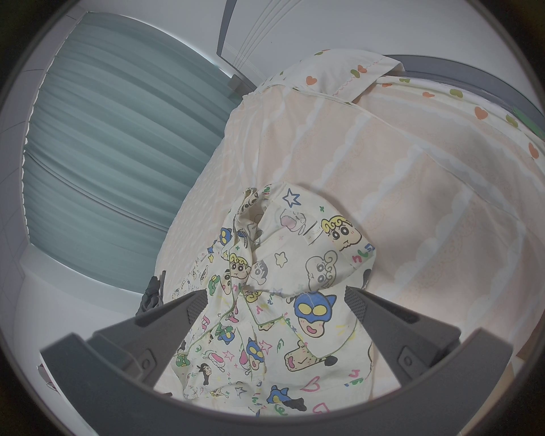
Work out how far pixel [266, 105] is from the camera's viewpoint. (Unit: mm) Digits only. 251
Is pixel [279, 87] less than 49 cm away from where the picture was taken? yep
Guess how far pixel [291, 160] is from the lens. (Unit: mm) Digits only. 233
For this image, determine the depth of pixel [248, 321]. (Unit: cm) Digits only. 18.9
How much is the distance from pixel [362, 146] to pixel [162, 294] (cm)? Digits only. 108.7
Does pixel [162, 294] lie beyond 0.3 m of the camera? yep
